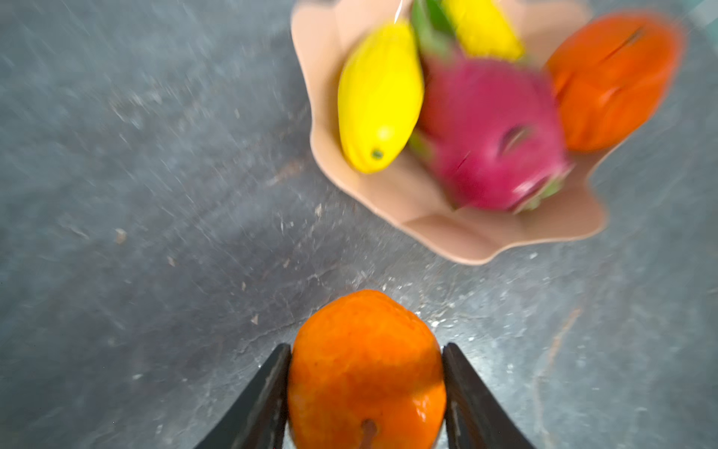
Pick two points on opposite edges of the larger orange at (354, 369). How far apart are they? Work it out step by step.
Real span ≈ 5.1 cm
Edges: (289, 369), (442, 369)
Span in the image = 442 - 289 = 153 px
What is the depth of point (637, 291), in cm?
23.7
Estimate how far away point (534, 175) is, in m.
0.15
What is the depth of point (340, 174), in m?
0.15
